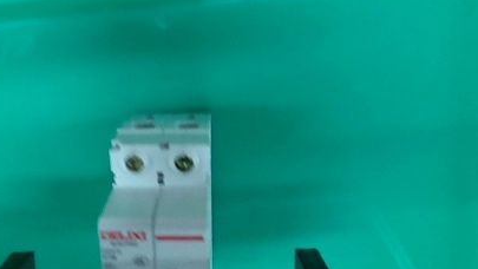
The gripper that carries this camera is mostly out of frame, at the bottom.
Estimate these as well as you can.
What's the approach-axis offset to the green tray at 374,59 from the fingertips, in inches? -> Looks like 1.5 inches.
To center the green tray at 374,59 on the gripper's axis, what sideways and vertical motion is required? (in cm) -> It's 8.7 centimeters right and 7.0 centimeters up in the gripper's frame.
